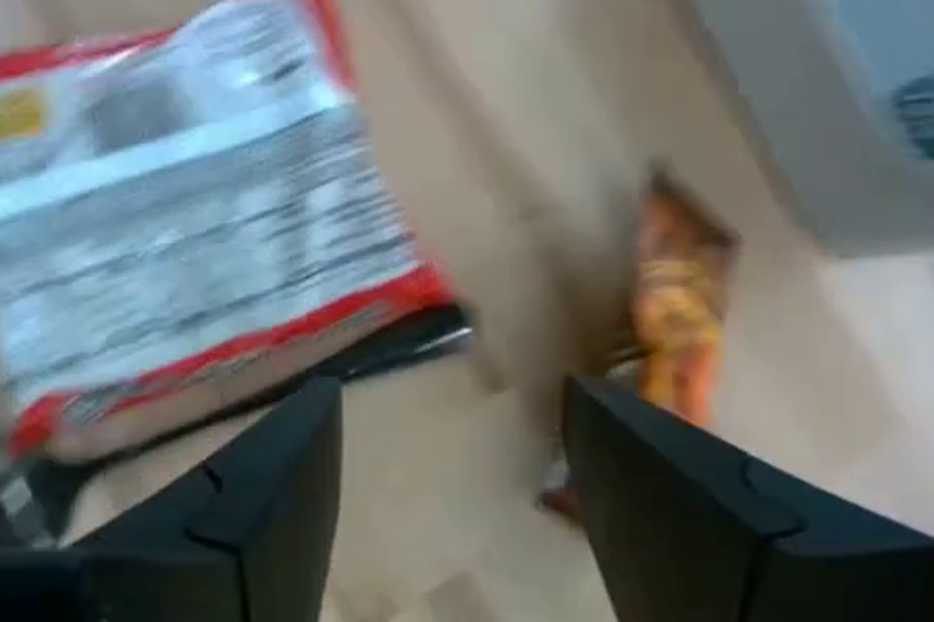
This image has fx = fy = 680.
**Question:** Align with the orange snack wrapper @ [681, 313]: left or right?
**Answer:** Right

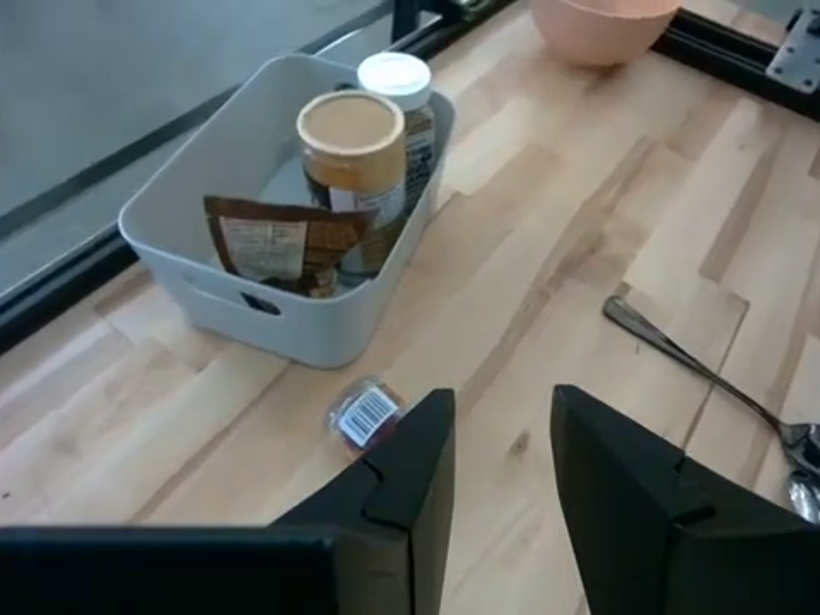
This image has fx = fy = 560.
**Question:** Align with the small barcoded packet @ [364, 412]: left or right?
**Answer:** Left

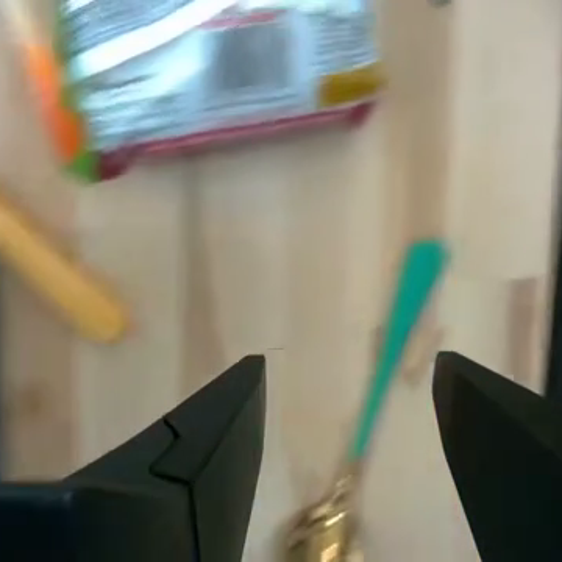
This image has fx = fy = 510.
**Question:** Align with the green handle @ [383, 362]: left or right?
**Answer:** Right

